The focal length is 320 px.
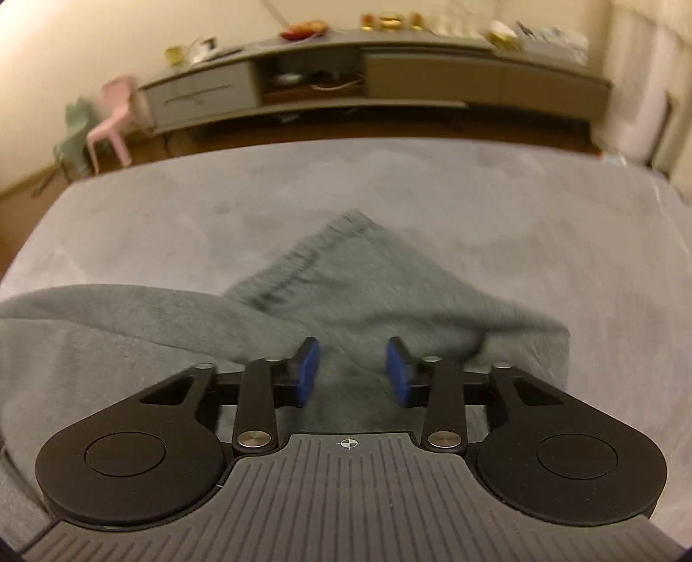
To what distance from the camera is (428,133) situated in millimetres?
1280

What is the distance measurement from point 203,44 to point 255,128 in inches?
21.93

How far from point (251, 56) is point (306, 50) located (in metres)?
0.23

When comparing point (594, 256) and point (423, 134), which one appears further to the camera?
point (423, 134)

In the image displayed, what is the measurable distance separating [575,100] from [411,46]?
0.79 m

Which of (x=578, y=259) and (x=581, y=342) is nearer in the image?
(x=581, y=342)

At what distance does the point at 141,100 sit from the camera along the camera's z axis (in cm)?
147.8

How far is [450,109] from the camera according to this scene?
1.33m

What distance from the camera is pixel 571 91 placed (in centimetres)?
101.3

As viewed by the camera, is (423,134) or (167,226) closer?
(167,226)

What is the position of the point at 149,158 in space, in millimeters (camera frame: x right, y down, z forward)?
(-1142, -674, 1474)

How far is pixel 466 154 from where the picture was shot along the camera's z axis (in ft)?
1.16

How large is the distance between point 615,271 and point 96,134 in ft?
7.49

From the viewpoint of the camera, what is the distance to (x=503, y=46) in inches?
42.01

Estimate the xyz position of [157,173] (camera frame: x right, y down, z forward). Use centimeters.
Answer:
(-28.6, -15.4, 39.6)

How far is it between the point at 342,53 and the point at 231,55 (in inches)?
20.04

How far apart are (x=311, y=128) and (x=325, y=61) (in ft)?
1.12

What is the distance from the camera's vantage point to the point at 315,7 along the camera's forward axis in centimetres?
112.2

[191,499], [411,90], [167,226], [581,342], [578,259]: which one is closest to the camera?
[191,499]

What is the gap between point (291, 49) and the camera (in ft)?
3.51

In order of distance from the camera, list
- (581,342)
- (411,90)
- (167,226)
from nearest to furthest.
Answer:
1. (581,342)
2. (167,226)
3. (411,90)

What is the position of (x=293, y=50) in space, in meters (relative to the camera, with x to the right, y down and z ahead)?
(-0.238, -0.933, 1.074)

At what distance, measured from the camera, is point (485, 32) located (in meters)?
1.09
